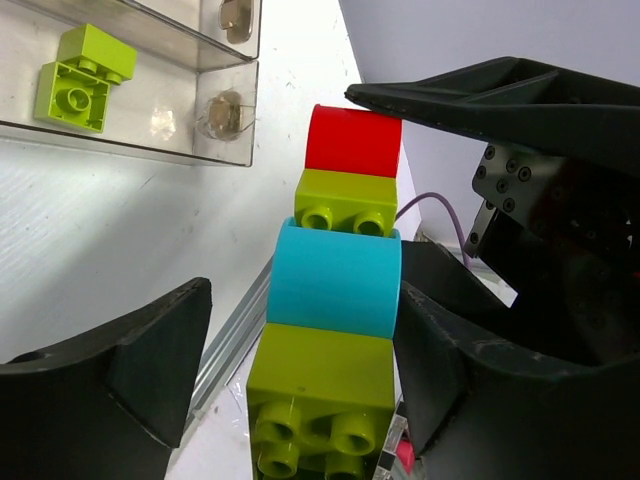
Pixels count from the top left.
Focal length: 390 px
If the image were flipped only top to bottom, which side of the lone yellow-green brick located at (80, 78) would the stacked bricks located at (336, 300) be on, left or right?
right
Which side of the lone yellow-green brick located at (80, 78), right or left in the camera view, faces away from the stacked bricks located at (336, 300)?
left
If the only one of the lone yellow-green brick located at (80, 78) and the stacked bricks located at (336, 300) left unmoved is the one nearest the lens, is the lone yellow-green brick located at (80, 78) left unmoved?
no
